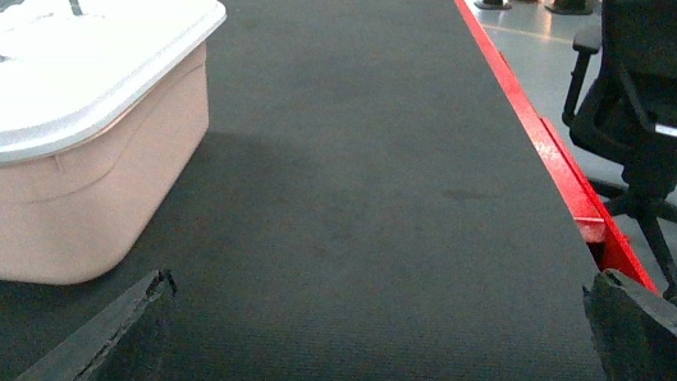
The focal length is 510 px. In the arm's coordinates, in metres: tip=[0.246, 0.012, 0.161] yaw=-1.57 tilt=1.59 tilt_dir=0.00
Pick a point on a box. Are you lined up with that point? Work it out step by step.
Box: at (54, 173)
Going straight down, the gripper lands: below the picture
Error right in the picture ≈ -0.186 m
Error up in the picture ≈ 0.200 m
Picture right, in the arm's axes = (cos(yaw), sin(yaw)) = (cos(-1.57), sin(-1.57)) = (0.001, -1.000)
Picture up, in the arm's axes = (-sin(yaw), cos(yaw)) = (1.000, 0.001)
Move = error right × picture right + error up × picture up = -0.186 × (0.001, -1.000) + 0.200 × (1.000, 0.001) = (0.200, 0.186) m
Target = tip + move = (0.246, 0.012) + (0.200, 0.186) = (0.446, 0.198) m
Distance to move = √(0.200² + 0.186²) = 0.273 m
Lined up (within 0.02 m)? 0.273 ≥ 0.02, so no
